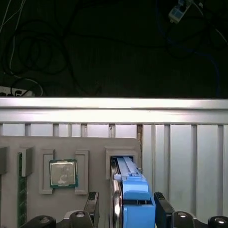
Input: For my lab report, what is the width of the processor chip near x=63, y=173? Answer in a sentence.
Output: The real width of the processor chip near x=63, y=173 is roughly 36 millimeters.
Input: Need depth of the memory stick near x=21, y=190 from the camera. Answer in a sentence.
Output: The memory stick near x=21, y=190 is at a depth of 255 millimeters.
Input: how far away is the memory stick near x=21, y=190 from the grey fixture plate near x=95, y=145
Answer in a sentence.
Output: The Euclidean distance from the grey fixture plate near x=95, y=145 to the memory stick near x=21, y=190 measures 110 millimeters.
